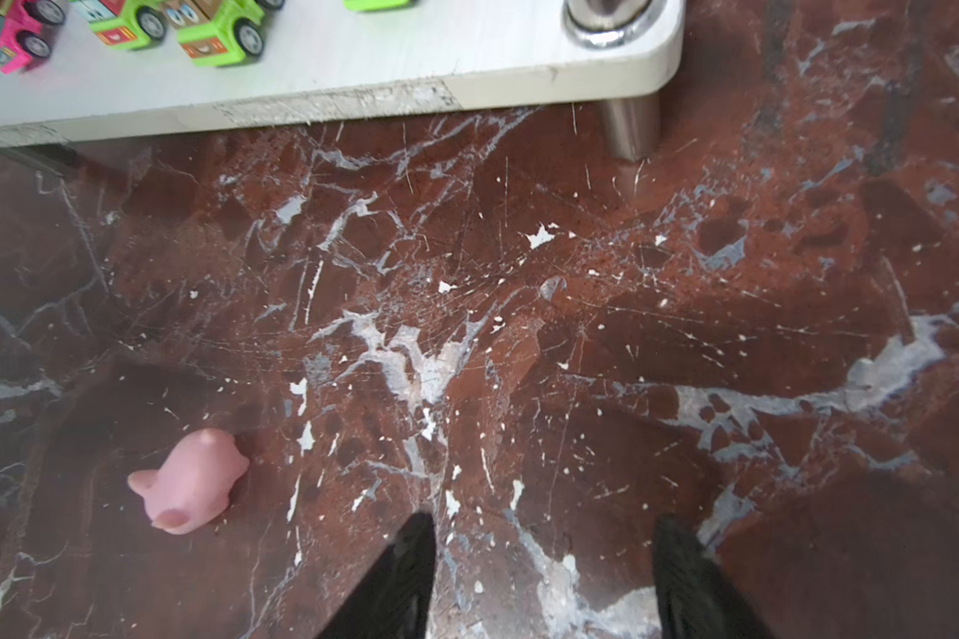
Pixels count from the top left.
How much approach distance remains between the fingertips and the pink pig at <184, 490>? 6.8cm
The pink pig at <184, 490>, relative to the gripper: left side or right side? left
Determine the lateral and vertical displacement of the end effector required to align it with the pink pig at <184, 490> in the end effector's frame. left 15.4cm; down 6.8cm
